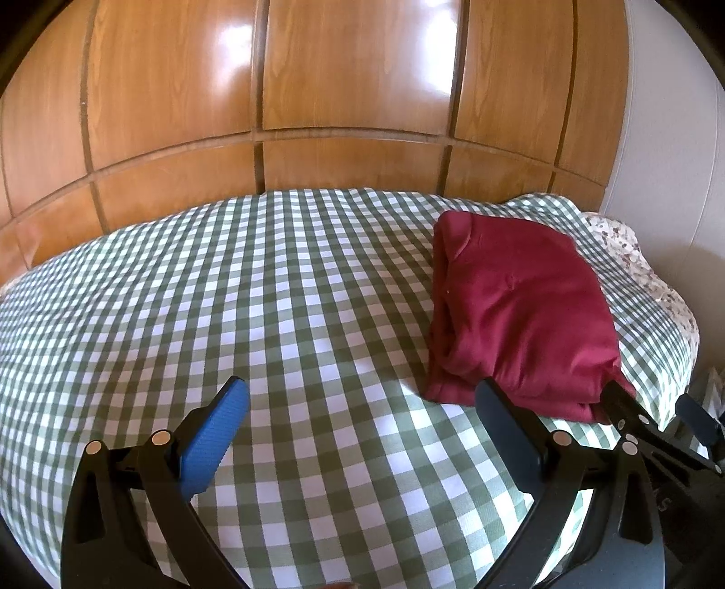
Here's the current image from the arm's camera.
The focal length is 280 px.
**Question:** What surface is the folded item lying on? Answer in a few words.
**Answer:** A bed with a checked cover

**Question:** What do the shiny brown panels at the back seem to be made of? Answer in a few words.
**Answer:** Polished wood

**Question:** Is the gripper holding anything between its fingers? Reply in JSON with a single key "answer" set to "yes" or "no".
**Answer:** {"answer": "no"}

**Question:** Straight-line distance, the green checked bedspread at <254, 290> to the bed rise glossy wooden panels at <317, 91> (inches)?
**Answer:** It's about 14.7 inches.

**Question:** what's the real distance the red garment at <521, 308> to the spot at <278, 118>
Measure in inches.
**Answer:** The distance is about 18.9 inches.

